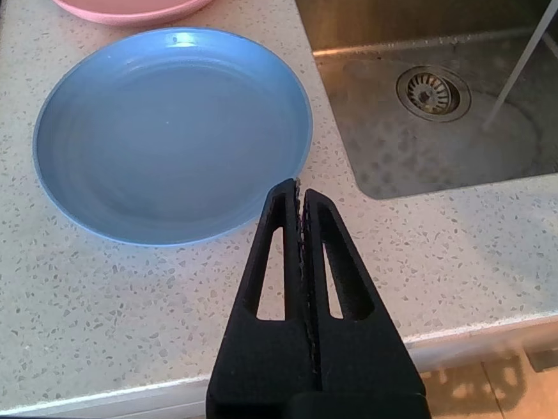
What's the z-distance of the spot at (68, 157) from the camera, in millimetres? The depth is 286 millimetres.
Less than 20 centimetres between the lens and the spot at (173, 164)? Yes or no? no
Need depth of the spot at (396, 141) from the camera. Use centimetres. Approximately 60.5 centimetres.
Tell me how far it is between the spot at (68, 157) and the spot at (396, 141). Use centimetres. About 45.3 centimetres.
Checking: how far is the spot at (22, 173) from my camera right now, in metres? Close to 0.291 metres.
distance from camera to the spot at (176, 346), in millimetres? I'd estimate 246 millimetres.
